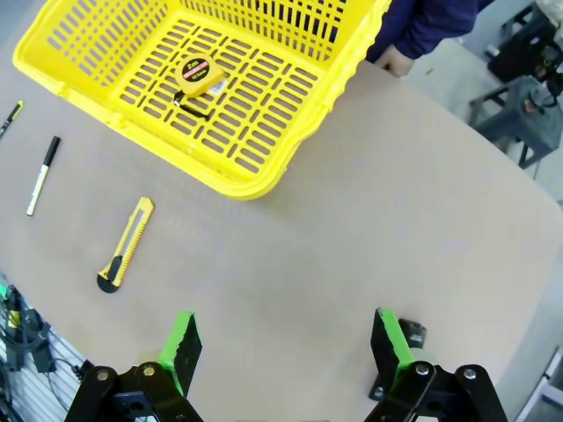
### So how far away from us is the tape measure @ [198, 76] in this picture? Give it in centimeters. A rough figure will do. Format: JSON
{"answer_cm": 39}

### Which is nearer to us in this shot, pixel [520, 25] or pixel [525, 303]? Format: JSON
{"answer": "pixel [525, 303]"}

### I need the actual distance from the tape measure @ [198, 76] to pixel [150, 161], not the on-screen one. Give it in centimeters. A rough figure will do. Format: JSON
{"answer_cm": 13}

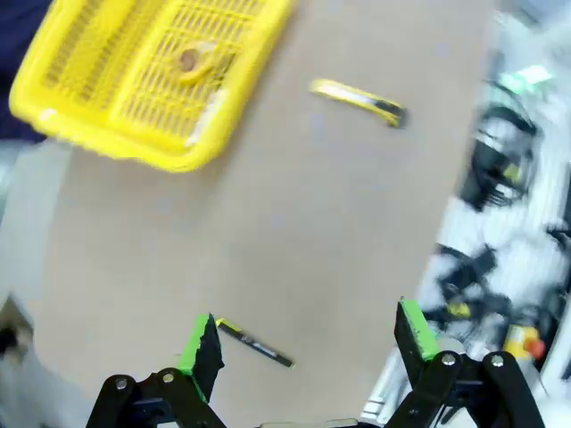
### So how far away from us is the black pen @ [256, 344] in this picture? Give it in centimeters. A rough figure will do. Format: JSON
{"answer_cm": 44}

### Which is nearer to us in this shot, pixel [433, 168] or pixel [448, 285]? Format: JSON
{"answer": "pixel [433, 168]"}

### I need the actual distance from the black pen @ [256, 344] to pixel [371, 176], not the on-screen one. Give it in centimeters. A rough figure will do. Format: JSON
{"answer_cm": 29}

